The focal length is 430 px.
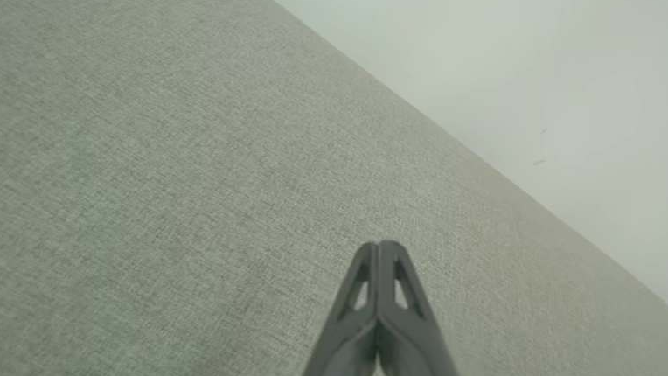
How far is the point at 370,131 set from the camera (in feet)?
1.052

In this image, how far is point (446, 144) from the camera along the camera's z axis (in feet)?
1.296

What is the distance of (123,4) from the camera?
272 mm

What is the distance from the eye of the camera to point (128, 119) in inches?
8.11

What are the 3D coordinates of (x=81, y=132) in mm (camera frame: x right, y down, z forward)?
(-105, -23, 188)

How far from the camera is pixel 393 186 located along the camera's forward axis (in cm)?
27.9

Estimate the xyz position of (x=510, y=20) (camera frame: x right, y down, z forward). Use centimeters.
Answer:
(21.9, -20.8, 52.8)

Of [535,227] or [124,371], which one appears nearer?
[124,371]

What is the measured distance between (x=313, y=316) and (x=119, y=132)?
0.118 meters

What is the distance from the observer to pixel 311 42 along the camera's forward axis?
1.321 feet

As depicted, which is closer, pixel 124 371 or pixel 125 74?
pixel 124 371

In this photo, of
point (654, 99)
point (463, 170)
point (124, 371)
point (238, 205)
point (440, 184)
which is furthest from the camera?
point (654, 99)

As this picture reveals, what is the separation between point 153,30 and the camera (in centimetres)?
26.7

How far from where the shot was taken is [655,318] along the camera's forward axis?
39.9 centimetres

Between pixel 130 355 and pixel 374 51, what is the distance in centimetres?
51.9

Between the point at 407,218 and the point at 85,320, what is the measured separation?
0.179 m

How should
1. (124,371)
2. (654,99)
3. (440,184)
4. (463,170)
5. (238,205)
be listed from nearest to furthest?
1. (124,371)
2. (238,205)
3. (440,184)
4. (463,170)
5. (654,99)

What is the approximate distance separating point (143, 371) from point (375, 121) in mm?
250

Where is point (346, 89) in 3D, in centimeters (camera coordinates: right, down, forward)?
(1.2, -7.9, 35.6)

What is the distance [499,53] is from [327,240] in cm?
44.8

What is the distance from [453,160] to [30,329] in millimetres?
323

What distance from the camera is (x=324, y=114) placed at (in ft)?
0.983

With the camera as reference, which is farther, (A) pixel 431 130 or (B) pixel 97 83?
(A) pixel 431 130
